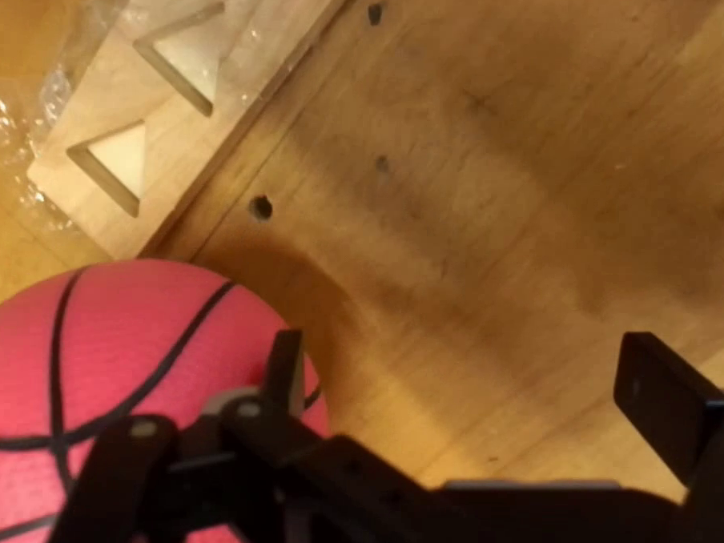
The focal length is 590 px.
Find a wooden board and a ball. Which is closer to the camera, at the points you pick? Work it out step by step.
Wooden board: pixel (158, 133), depth ≈ 20.0 cm
Ball: pixel (110, 339), depth ≈ 15.3 cm
Comparison: 15.3 < 20.0
Answer: ball
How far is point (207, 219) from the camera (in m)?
0.223
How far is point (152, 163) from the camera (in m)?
0.204
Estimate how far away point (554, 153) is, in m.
0.183
